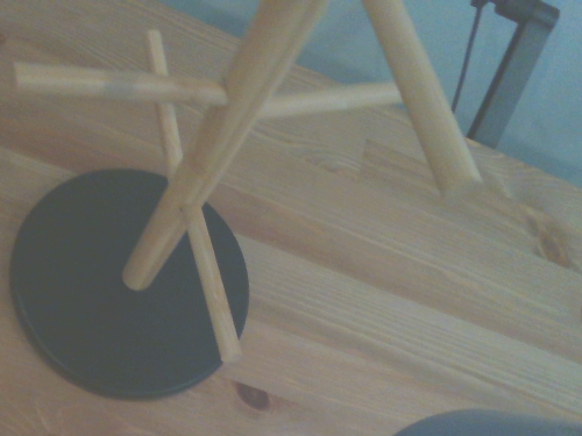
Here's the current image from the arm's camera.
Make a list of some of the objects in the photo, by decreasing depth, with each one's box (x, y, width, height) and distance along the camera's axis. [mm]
1. black metal stand: [467, 0, 93, 148], 654 mm
2. wooden mug tree: [10, 0, 472, 398], 449 mm
3. black metal stand: [10, 170, 239, 229], 440 mm

